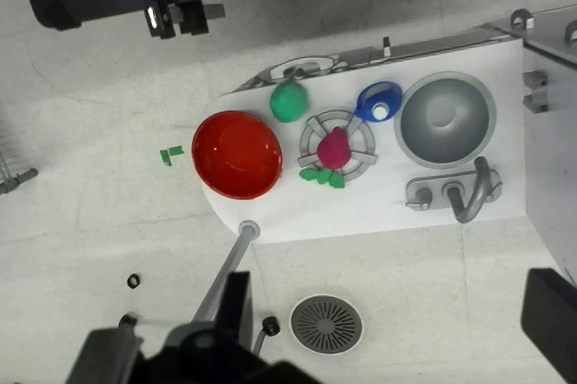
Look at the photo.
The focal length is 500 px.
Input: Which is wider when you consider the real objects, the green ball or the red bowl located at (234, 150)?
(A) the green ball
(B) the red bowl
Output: B
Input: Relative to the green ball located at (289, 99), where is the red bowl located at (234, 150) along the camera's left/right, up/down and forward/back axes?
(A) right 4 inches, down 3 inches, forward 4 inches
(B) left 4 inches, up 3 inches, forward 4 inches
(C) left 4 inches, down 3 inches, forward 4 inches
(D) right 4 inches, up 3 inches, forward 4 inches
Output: C
